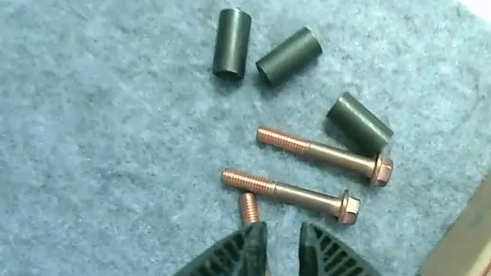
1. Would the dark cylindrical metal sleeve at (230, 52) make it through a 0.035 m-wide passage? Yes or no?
yes
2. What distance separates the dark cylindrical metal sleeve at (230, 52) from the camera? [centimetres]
21.5
